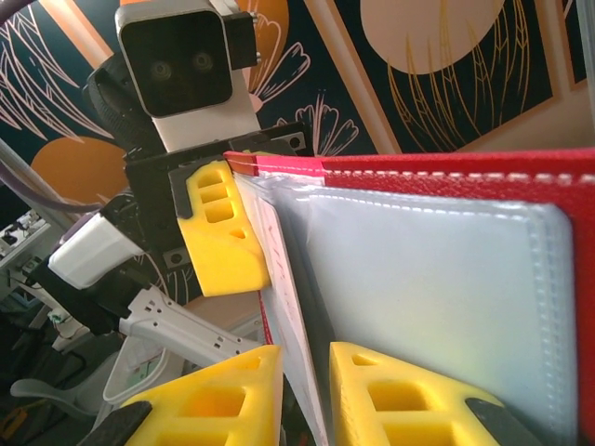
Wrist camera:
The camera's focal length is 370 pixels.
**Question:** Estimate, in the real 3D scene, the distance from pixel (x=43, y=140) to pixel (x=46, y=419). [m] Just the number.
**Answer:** 2.752

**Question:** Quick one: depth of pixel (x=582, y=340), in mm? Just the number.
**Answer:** 51

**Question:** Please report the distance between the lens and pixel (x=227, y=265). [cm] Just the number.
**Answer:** 13.2

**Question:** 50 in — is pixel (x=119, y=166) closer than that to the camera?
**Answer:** Yes.

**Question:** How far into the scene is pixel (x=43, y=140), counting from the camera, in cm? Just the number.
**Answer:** 63.7

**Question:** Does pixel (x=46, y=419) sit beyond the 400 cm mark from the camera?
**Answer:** No.

